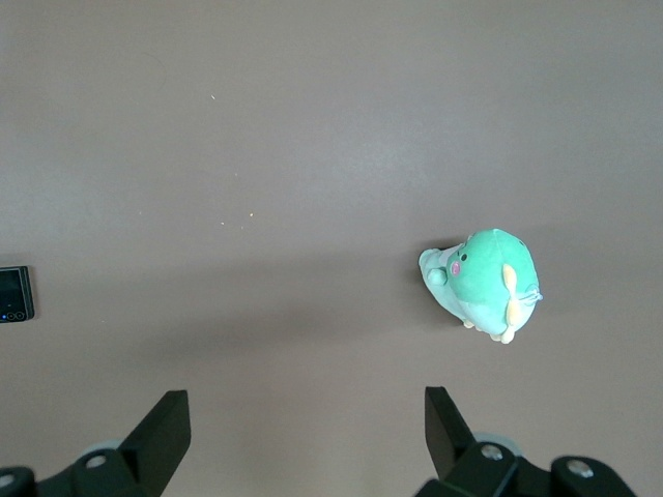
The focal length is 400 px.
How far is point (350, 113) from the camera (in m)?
0.581
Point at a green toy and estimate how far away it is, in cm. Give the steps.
Pixel: (482, 279)
Edges: (468, 241), (504, 343)
Span in the image = sqrt((504 - 468)^2 + (343 - 241)^2) = 108 px
Physical span: about 12.3 cm
Depth = focal length * physical span / span in the image = 400 * 12.3 / 108 = 45.6 cm
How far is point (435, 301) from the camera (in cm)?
61.4
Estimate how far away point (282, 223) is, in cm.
60.0
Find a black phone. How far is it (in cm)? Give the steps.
Pixel: (17, 305)
Edges: (17, 266), (17, 321)
Span in the image = 321 - 266 = 55 px
Physical span: about 8.4 cm
Depth = focal length * physical span / span in the image = 400 * 8.4 / 55 = 61.1 cm
